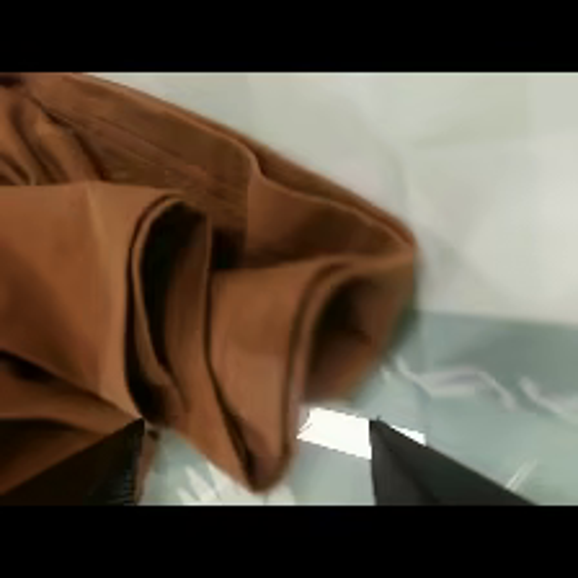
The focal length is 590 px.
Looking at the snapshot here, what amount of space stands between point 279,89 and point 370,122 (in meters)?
0.033

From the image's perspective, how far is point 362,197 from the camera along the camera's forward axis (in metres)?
0.169

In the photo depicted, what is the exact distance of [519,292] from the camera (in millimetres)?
146

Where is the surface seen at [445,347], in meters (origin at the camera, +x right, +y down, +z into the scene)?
(0.055, 0.007, 0.167)

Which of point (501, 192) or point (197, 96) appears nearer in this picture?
point (501, 192)

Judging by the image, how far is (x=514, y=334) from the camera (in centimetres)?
15.1

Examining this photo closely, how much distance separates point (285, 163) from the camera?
0.602 ft

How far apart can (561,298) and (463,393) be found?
4.1cm

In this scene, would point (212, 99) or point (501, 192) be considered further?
point (212, 99)

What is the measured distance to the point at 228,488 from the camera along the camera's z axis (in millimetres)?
278

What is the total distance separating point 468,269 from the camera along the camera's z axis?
0.153 metres

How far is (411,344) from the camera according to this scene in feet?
0.573

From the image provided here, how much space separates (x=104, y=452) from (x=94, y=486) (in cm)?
1.7

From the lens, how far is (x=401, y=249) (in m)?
0.164

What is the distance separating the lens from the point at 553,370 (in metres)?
0.147

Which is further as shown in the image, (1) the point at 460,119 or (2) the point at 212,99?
(2) the point at 212,99

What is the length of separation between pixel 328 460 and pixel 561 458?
84 millimetres

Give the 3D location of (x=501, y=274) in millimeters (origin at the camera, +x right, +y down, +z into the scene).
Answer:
(63, -12, 148)

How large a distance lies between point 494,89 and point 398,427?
103 millimetres

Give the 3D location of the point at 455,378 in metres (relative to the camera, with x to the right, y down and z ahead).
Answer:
(0.058, 0.016, 0.168)
